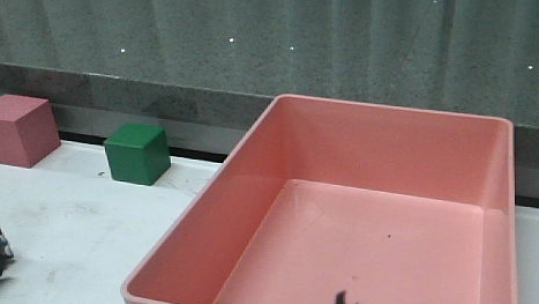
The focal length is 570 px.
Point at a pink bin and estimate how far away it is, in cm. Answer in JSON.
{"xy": [382, 204], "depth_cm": 60.6}
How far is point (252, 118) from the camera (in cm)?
63.2
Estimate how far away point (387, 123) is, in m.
0.58
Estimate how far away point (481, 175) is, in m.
0.58
